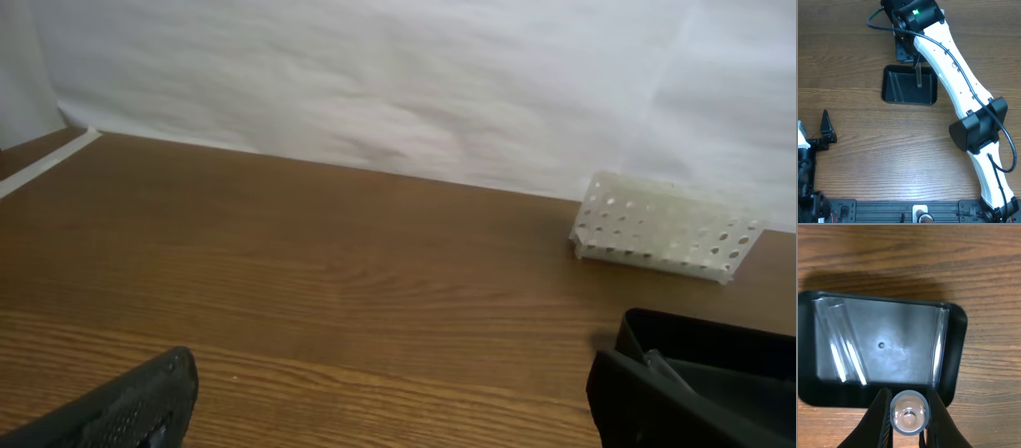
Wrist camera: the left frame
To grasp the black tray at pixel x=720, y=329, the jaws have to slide right.
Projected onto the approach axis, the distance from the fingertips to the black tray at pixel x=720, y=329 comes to 20.7 cm.
